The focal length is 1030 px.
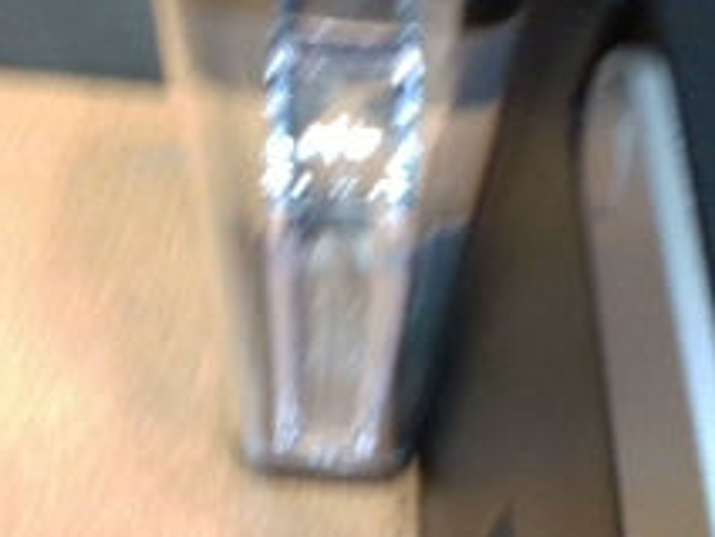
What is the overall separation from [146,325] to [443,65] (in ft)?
0.975

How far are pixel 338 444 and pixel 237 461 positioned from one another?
0.583ft

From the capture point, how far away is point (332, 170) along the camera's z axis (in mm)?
189

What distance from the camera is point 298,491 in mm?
434

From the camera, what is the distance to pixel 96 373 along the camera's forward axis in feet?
1.497

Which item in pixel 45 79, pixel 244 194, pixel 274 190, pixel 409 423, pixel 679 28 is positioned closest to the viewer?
pixel 679 28

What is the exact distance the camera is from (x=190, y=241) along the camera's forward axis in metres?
0.495

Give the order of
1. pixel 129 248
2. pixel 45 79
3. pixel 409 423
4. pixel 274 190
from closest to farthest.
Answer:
pixel 274 190 < pixel 409 423 < pixel 129 248 < pixel 45 79

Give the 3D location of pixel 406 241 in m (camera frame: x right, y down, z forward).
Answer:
(0.009, -0.005, 0.195)

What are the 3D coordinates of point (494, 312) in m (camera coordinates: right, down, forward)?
(0.035, 0.011, 0.261)

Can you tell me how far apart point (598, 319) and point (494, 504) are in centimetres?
10.3

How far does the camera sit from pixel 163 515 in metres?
0.425

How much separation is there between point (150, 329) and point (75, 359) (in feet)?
0.112

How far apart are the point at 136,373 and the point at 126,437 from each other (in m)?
0.030

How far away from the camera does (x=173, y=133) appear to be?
1.732 ft

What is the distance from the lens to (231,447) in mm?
442

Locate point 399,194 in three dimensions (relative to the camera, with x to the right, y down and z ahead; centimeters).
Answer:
(0.8, -1.4, 18.8)

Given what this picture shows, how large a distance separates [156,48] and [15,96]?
80mm

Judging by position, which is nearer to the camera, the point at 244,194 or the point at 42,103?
the point at 244,194

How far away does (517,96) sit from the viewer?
226mm

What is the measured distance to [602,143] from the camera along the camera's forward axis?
0.554ft

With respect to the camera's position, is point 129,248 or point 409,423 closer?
point 409,423
